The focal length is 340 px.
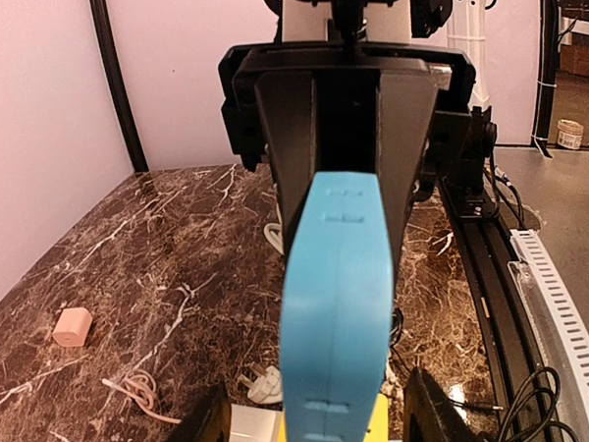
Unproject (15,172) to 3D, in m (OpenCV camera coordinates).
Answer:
(-0.533, -0.092, 0.484)

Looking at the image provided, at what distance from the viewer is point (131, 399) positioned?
27.3cm

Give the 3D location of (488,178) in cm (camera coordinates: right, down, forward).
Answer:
(30.4, -6.7, 46.7)

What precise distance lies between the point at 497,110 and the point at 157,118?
823mm

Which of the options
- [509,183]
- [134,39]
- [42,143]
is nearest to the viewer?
[509,183]

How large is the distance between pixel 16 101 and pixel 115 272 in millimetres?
411

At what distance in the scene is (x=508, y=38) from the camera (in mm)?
531

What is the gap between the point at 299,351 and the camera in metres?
0.049

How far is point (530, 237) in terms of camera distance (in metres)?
0.387

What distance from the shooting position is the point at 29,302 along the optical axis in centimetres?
40.9

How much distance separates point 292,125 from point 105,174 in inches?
31.77

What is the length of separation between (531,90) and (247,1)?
0.643 metres

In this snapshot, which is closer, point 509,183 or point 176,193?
point 509,183

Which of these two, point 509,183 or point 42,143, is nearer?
point 509,183

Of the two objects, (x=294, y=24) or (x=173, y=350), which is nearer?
(x=294, y=24)

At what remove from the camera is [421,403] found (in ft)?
0.238

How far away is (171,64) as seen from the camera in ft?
2.330

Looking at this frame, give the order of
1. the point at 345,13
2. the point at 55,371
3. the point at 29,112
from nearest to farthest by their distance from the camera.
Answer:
1. the point at 345,13
2. the point at 55,371
3. the point at 29,112

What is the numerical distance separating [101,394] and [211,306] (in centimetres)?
16.3

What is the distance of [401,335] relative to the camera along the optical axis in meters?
0.307

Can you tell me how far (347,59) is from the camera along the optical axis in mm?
106

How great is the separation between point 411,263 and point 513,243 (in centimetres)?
15.2

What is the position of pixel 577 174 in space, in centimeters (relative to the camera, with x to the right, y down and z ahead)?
(57.3, -9.4, 51.0)
